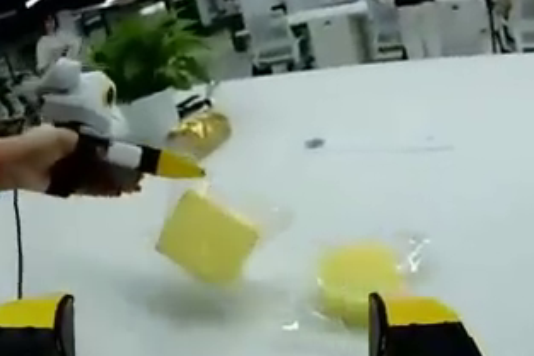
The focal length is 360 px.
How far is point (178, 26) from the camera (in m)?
0.895
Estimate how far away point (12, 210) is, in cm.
79.0
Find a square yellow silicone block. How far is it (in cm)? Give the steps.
Position in the image: (208, 239)
Edge pixels: (169, 218), (244, 261)
Apparent size = sqrt((244 - 169)^2 + (261 - 218)^2) = 86 px
Actual size: about 8.9 cm
Distance from the camera = focal length * actual size / apparent size = 360 * 8.9 / 86 = 37.3 cm
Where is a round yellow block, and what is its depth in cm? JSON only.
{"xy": [352, 269], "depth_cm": 30.1}
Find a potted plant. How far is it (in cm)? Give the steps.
Position in the image: (152, 57)
Edge pixels: (120, 103), (191, 32)
Apparent size = sqrt((191 - 120)^2 + (103 - 32)^2) = 100 px
Actual size: about 25.8 cm
Distance from the camera = focal length * actual size / apparent size = 360 * 25.8 / 100 = 92.9 cm
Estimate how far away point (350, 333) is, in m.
0.276
